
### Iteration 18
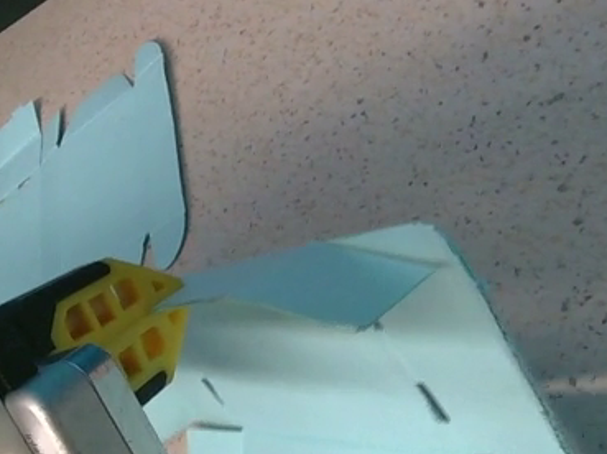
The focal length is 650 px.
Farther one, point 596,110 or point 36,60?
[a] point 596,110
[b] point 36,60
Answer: b
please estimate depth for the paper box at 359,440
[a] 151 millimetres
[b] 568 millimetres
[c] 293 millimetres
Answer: c
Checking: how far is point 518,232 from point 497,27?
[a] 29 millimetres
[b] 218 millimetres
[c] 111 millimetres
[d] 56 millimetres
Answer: c
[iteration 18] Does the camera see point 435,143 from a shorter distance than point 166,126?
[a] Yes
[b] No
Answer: a

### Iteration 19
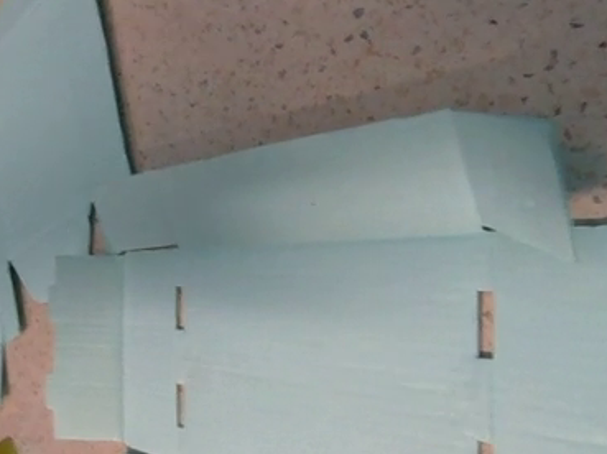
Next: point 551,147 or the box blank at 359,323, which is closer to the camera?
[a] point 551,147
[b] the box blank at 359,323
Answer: a

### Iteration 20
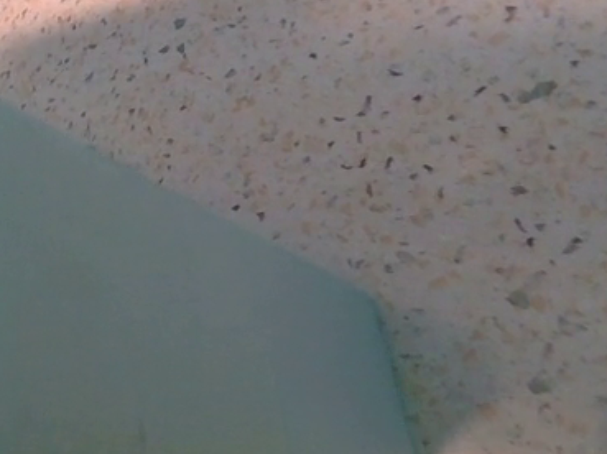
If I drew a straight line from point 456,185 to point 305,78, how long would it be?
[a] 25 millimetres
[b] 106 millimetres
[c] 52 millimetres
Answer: c

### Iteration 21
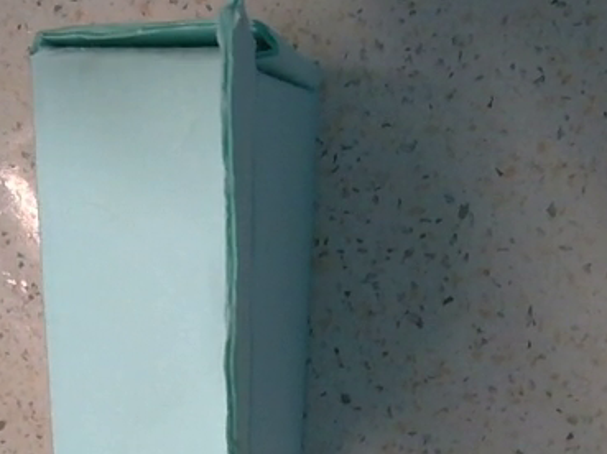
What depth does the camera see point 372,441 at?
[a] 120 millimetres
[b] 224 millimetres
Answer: b
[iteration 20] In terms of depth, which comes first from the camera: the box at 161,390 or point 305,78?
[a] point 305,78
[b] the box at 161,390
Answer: b
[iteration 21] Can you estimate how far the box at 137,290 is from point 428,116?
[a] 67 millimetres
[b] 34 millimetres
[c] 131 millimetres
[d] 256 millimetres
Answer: c
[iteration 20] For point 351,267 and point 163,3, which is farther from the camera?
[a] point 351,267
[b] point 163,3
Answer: b
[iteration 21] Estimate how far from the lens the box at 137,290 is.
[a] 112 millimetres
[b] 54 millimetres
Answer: a
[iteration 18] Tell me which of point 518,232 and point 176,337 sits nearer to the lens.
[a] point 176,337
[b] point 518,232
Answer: a
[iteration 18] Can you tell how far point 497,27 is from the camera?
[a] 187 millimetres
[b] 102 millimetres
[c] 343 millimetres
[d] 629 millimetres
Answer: c
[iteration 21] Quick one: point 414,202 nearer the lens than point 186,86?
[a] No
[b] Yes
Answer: a
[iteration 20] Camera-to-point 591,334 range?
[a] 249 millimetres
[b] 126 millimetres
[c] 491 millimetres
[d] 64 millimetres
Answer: b
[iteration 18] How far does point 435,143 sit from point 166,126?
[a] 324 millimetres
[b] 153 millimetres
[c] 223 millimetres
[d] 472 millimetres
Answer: c
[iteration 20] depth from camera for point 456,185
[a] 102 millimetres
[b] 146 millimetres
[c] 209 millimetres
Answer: b
